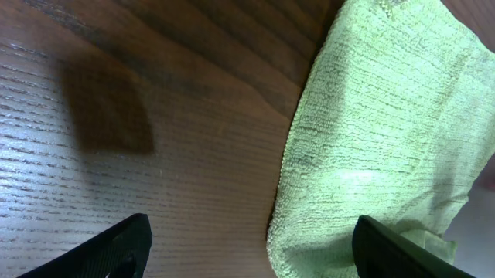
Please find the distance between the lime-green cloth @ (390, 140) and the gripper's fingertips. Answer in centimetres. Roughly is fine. 16 centimetres.
